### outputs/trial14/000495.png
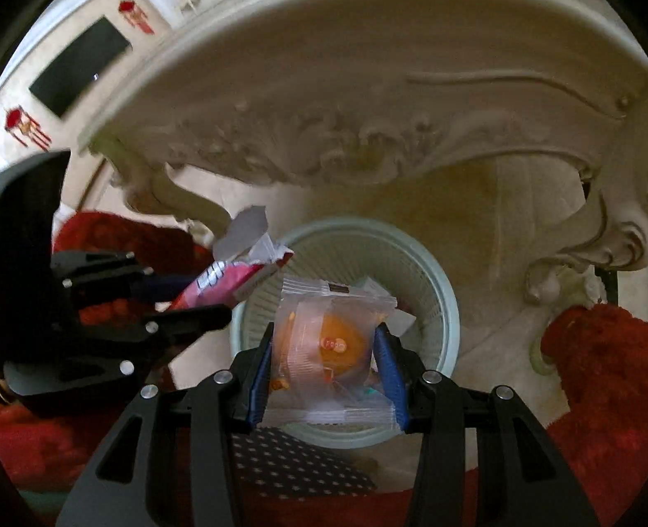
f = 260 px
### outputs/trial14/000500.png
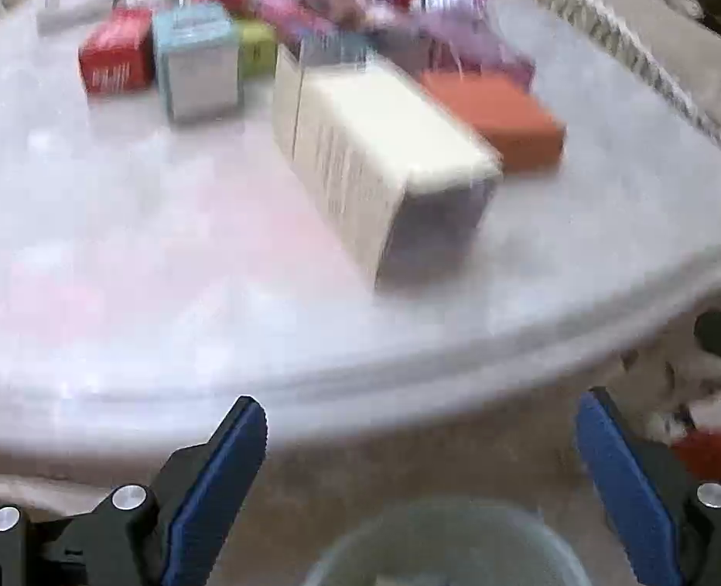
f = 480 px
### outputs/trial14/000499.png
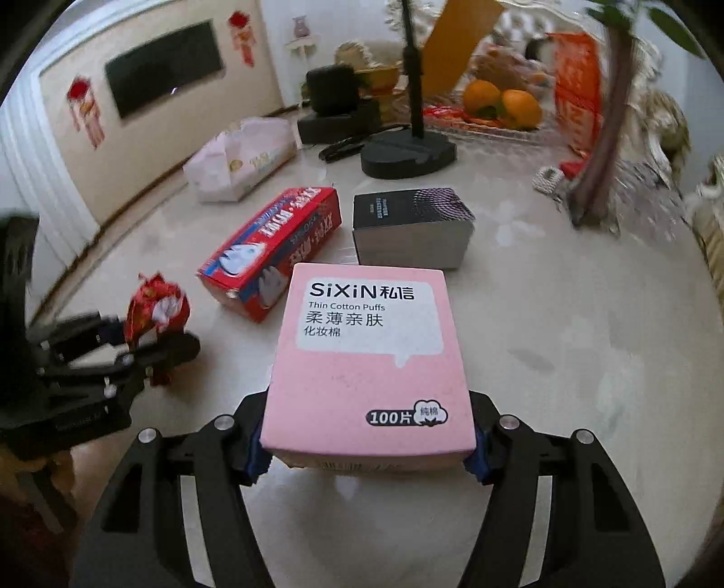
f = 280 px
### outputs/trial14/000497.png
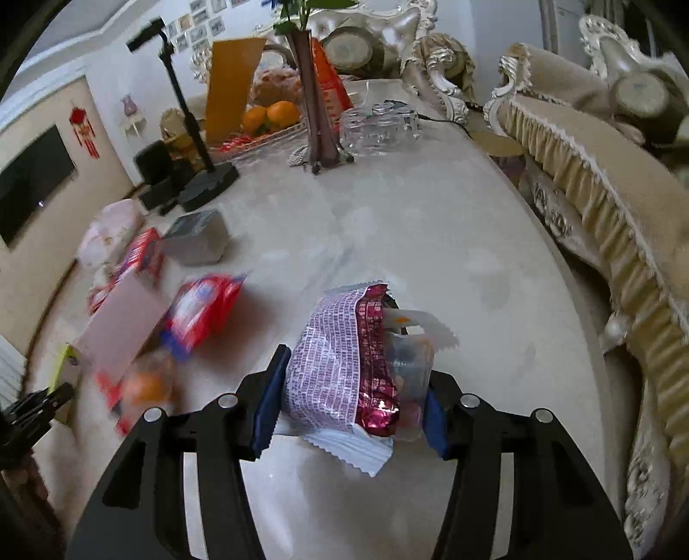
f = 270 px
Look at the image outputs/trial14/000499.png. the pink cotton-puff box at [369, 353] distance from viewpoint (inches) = 3.6
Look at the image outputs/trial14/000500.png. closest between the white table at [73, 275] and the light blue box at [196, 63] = white table
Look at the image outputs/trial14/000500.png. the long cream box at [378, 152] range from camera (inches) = 6.2
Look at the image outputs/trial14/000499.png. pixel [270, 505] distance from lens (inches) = 3.8
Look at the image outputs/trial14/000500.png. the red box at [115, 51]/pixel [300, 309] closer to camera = pixel [300, 309]
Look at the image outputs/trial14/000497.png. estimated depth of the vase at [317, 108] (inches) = 11.1
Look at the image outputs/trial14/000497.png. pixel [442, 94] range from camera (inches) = 33.6
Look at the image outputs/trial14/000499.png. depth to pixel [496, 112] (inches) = 12.8
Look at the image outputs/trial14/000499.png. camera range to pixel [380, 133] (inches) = 12.2
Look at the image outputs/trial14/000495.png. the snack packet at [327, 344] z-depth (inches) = 3.9
